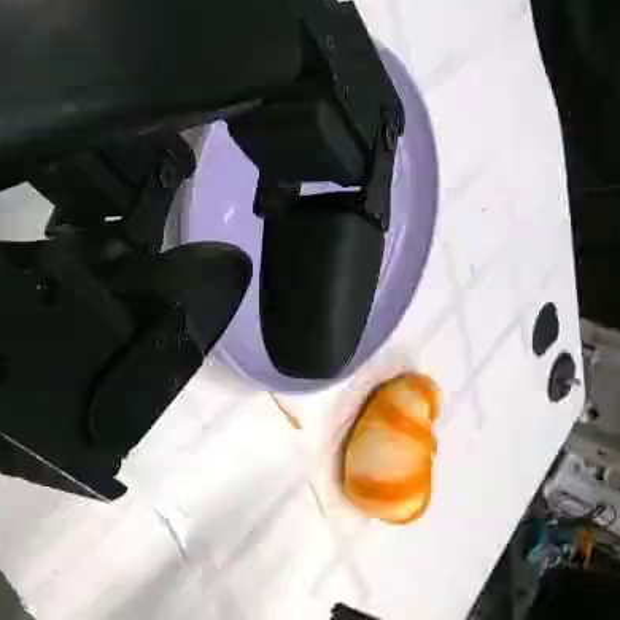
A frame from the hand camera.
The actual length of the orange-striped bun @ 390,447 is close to 0.09 metres.
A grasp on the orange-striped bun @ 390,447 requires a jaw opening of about 0.06 metres.
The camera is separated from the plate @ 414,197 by 0.41 metres.
